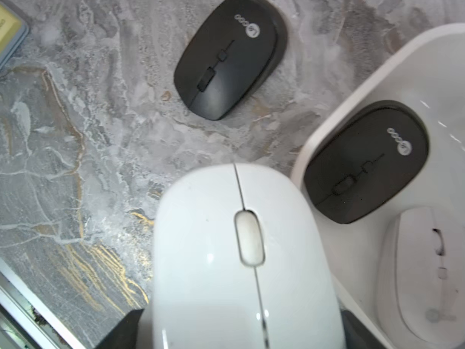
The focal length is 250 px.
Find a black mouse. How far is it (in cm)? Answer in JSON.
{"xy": [232, 55], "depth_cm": 18.6}
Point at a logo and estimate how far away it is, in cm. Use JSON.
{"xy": [250, 26], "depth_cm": 18.4}
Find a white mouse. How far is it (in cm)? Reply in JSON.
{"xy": [426, 283], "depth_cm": 17.1}
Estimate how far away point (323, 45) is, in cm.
21.3
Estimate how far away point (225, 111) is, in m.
0.19
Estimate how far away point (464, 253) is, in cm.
18.0
